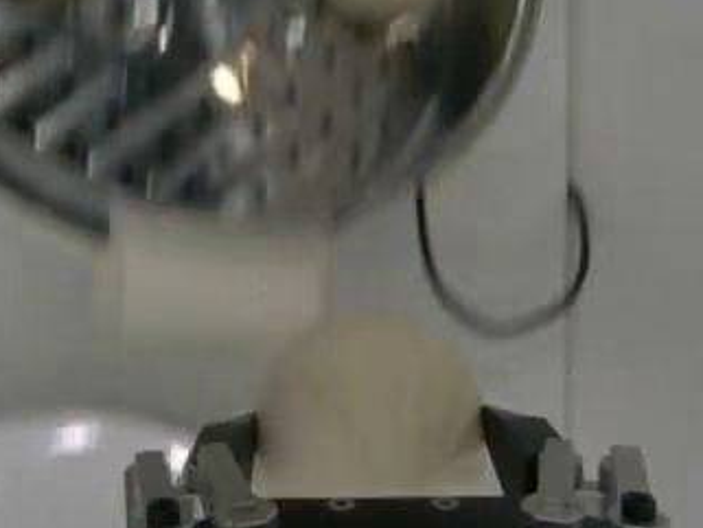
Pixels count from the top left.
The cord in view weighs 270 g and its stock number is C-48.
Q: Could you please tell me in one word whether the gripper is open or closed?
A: Open
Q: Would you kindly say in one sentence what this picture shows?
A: A blurry wrist-camera view shows a shiny round metal object above a robot gripper, with a pale rounded object between its fingers.
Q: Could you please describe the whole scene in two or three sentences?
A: A shiny, round metal object with reflections and dark spots fills the upper left of the view, over a pale surface. A pale beige rounded object is between the gripper's dark fingers at the bottom, and a glossy white curved item is at the lower left. A dark cord loops down on the right.
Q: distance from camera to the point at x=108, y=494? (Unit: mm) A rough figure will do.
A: It's about 423 millimetres away.
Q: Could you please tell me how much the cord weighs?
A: 270 g
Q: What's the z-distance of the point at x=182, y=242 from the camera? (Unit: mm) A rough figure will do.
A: The point at x=182, y=242 sits about 270 millimetres away.
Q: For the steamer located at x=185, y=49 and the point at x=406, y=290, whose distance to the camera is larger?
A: The point at x=406, y=290 lies farther out.
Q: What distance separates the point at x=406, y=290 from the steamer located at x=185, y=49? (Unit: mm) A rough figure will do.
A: Best guess: 254 millimetres.
